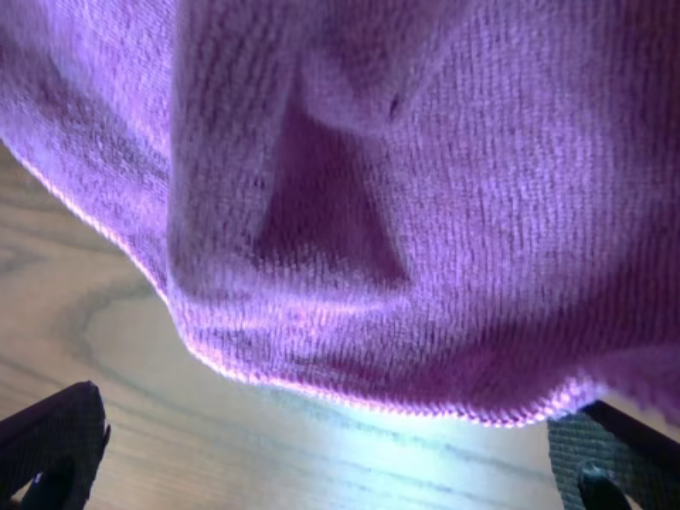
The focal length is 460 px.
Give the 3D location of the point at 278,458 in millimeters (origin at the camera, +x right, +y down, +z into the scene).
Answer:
(-25, 82, 184)

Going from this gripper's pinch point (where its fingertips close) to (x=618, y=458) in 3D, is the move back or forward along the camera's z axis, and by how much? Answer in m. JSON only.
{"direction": "back", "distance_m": 0.021}

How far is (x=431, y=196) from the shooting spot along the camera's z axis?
0.11 metres

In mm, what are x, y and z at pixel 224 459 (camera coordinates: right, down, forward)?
(-50, 89, 197)

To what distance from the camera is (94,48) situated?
4.70 inches

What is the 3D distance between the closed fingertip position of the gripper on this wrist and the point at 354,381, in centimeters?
3.3

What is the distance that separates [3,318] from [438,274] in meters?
0.20

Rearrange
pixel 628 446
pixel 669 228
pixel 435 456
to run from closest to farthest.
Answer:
pixel 628 446, pixel 669 228, pixel 435 456

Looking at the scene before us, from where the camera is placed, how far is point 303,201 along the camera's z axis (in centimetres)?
10.4

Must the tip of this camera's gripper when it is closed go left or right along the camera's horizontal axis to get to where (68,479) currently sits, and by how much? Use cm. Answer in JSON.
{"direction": "left", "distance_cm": 4.6}

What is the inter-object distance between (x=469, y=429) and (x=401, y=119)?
0.326 feet

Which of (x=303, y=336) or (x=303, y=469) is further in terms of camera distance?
(x=303, y=469)

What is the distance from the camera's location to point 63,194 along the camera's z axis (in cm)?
14.0

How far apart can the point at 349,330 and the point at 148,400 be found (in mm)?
121

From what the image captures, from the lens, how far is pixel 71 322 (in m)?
0.19

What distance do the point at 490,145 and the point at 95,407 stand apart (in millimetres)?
99

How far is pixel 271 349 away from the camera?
0.405 feet

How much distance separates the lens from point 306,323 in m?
0.12

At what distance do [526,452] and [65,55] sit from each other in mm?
178

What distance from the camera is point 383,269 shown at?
114 millimetres

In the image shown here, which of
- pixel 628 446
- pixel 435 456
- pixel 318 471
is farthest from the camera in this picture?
pixel 318 471

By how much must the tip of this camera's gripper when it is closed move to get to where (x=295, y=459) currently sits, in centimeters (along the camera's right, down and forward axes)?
(-1.4, 4.7, 8.7)

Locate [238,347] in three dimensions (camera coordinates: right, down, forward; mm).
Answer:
(-27, 25, 121)

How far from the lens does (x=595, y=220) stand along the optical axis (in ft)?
0.34

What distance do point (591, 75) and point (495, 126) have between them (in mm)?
20

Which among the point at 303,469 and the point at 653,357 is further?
the point at 303,469

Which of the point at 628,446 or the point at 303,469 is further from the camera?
the point at 303,469
